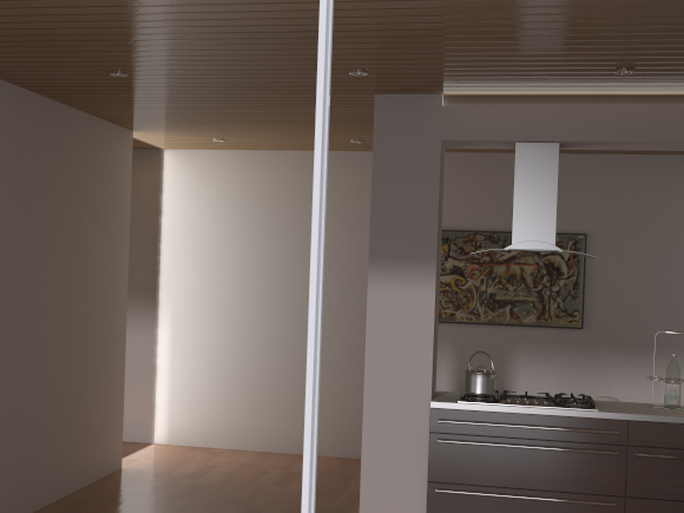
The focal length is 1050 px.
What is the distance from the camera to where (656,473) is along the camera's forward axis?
19.3ft

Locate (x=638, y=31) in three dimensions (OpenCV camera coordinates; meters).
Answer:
(1.25, -0.95, 4.53)

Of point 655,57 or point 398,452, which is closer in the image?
point 655,57

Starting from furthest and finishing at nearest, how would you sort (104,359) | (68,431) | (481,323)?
(481,323)
(104,359)
(68,431)

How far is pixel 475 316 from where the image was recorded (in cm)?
904

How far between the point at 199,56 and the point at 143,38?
0.44m

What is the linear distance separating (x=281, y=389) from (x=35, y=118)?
146 inches

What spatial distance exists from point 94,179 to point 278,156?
221cm

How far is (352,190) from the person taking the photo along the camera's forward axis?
9.24 m

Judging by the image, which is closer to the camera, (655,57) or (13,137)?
(655,57)

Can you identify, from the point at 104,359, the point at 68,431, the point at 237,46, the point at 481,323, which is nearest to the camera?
the point at 237,46

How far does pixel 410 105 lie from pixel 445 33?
1.57 metres

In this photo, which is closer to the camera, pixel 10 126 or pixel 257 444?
pixel 10 126

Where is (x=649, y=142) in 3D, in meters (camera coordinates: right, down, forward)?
(1.72, -0.64, 6.01)

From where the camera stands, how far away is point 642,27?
14.6 ft

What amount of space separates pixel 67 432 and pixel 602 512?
3.60 m

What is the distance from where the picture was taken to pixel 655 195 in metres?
8.85

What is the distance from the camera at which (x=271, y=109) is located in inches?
273

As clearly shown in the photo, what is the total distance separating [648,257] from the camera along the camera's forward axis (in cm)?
885

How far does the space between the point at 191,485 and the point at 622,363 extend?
3.73 m

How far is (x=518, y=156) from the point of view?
6194 millimetres

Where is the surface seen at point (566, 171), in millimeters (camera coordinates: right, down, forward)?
(1886, -712, 8964)

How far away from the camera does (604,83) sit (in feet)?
18.8
